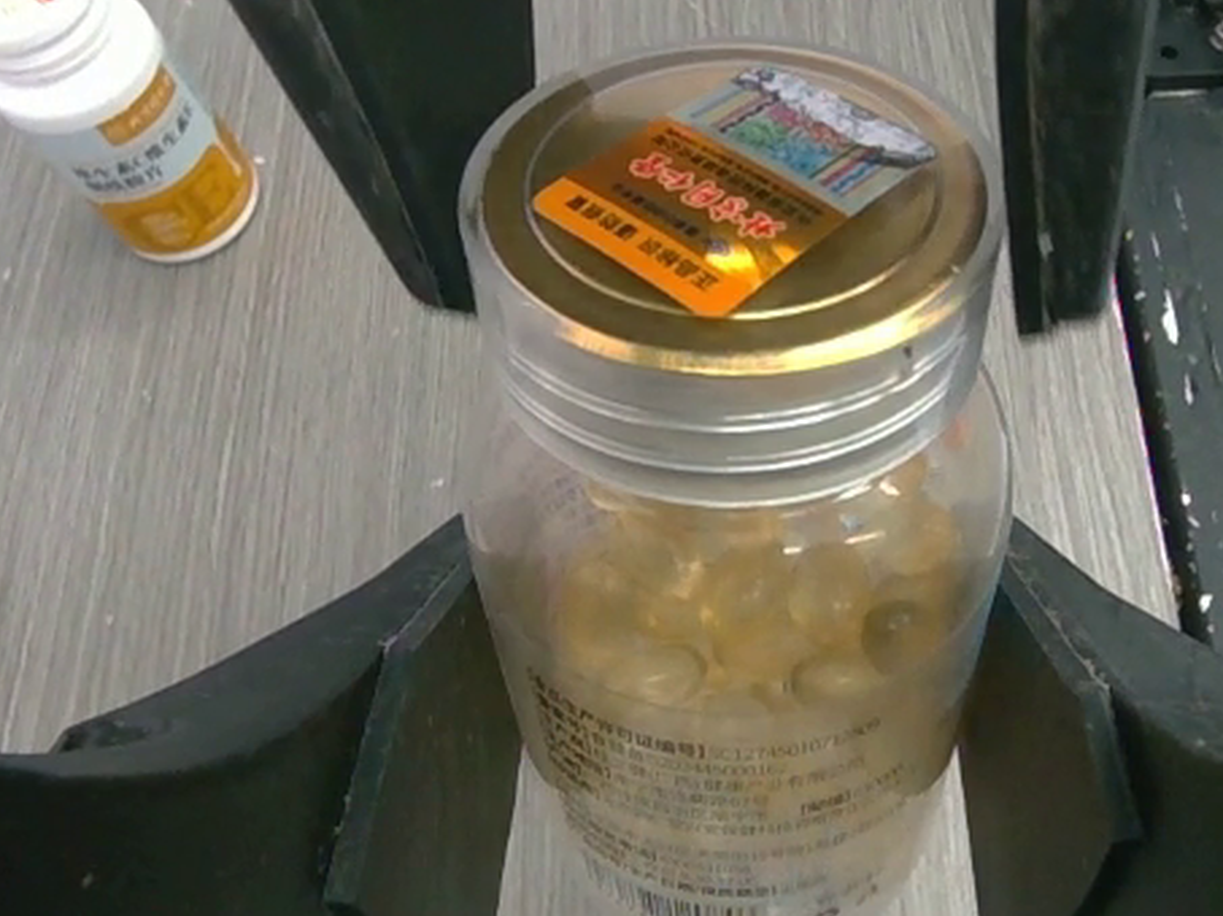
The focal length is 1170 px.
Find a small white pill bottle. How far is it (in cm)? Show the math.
Location: (98, 98)
Edges: (40, 147), (162, 40)
Apparent size = √((162 − 40)² + (147 − 40)²) = 162 px
Physical size ≈ 4.6 cm
Depth = focal length × physical size ÷ apparent size = 1170 × 4.6 ÷ 162 = 33.2 cm
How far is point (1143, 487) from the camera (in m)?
0.346
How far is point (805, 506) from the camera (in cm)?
9.0
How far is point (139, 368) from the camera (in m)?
0.376
